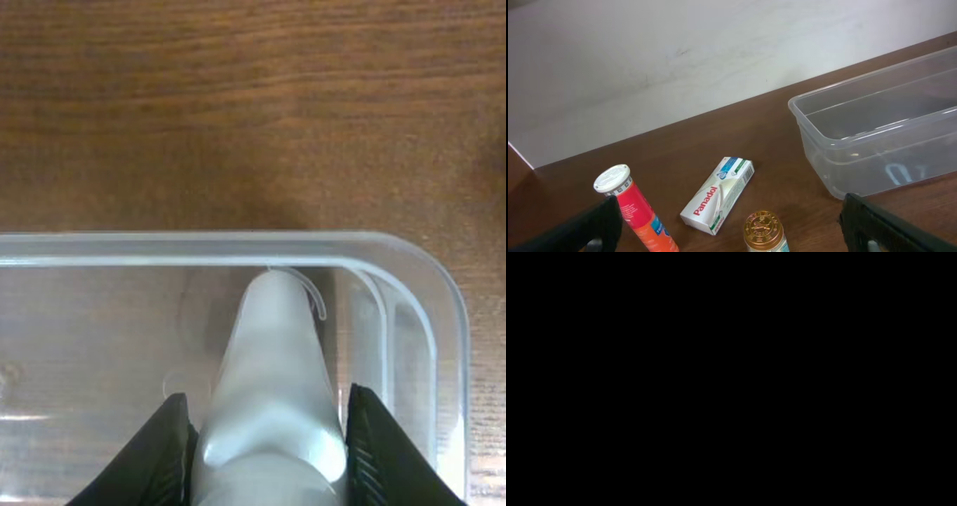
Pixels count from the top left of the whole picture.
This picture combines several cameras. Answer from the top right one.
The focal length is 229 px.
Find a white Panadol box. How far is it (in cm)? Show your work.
Pixel: (717, 194)
Endpoints: (695, 228), (739, 157)
Size in the image = sqrt((739 - 695)**2 + (228 - 157)**2) = 84 px
True size ~ 12.0 cm
Distance = focal length * true size / size in the image = 229 * 12.0 / 84 = 32.7 cm
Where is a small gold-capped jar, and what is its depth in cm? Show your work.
Pixel: (763, 231)
Endpoints: (743, 231), (783, 231)
Size in the image = 783 - 743 = 40 px
True size ~ 3.8 cm
Distance = focal length * true size / size in the image = 229 * 3.8 / 40 = 21.8 cm
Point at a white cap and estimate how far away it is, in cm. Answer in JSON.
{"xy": [612, 178], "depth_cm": 20.2}
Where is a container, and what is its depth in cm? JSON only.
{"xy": [873, 140], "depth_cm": 22.3}
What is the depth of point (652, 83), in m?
0.572
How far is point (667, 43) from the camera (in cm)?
53.5
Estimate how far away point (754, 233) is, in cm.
21.2
